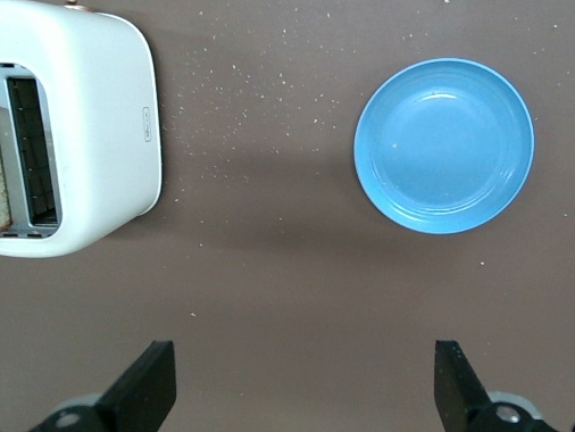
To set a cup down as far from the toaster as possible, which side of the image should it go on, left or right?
Right.
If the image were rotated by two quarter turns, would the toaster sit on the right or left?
Right.
